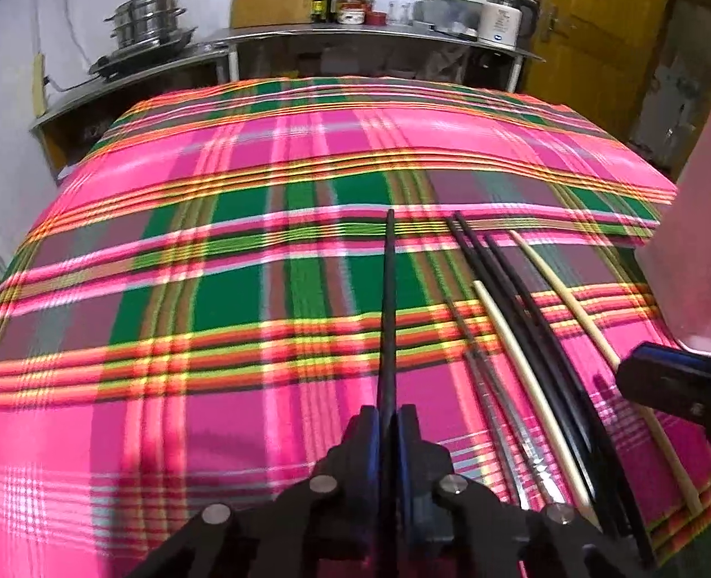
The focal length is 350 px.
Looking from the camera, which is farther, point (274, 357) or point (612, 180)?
point (612, 180)

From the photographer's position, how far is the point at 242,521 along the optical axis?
6.3 centimetres

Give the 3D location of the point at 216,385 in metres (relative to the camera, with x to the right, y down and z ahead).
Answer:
(-0.057, 0.038, 0.129)

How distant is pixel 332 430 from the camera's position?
120mm

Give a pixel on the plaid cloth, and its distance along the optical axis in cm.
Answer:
(221, 333), 14.5 cm

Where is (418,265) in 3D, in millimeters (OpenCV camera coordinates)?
(32, -12, 177)

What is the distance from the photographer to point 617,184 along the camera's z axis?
0.285 metres

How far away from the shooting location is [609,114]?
1317 mm

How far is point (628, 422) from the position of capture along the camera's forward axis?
0.117m

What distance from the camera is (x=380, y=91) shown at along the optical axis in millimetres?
383

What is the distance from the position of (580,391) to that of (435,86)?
17.72 inches

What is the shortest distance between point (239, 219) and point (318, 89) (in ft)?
0.913

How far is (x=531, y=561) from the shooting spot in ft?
0.169

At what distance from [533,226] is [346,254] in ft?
0.413

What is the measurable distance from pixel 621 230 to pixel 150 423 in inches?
13.30

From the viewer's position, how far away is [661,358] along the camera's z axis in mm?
89

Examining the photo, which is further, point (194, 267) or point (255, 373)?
point (194, 267)

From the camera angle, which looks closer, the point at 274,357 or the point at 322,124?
the point at 274,357
